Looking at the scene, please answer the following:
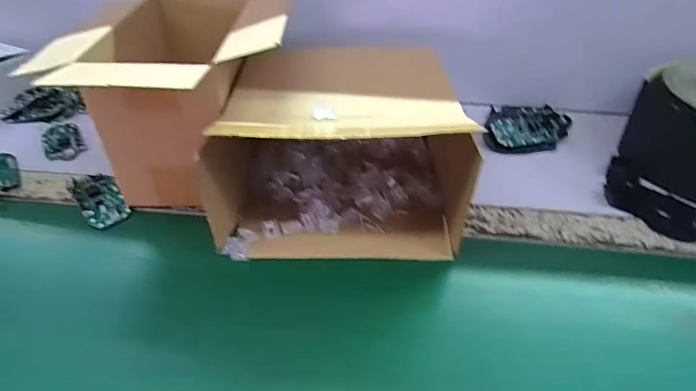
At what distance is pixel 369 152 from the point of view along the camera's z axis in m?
0.551

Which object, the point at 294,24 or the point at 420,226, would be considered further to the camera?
the point at 294,24

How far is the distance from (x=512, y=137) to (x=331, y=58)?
26.1 cm

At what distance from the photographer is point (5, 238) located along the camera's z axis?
487 millimetres

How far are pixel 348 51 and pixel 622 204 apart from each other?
14.41 inches

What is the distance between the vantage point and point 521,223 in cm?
46.1

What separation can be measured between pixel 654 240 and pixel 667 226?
0.032 meters

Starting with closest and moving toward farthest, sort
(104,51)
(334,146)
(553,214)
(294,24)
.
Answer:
(104,51)
(553,214)
(334,146)
(294,24)

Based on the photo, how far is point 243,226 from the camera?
455mm

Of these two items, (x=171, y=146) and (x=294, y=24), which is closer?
(x=171, y=146)

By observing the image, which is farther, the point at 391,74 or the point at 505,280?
the point at 391,74

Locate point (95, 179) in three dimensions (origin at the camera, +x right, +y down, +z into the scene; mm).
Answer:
(-298, -19, 503)

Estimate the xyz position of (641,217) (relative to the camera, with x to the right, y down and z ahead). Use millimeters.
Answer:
(328, 25, 477)

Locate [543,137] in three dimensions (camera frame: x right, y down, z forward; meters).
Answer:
(0.262, -0.078, 0.573)

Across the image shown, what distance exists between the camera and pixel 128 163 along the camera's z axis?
1.414 ft

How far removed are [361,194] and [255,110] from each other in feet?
0.509

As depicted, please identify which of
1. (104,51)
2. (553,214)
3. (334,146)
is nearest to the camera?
(104,51)

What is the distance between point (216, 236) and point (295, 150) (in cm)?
16.5

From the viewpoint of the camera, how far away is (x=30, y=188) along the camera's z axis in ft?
1.636

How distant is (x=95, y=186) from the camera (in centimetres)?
49.3

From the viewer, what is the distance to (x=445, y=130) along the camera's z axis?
344 mm

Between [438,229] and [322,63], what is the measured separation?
24.1cm

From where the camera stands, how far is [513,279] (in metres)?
0.428
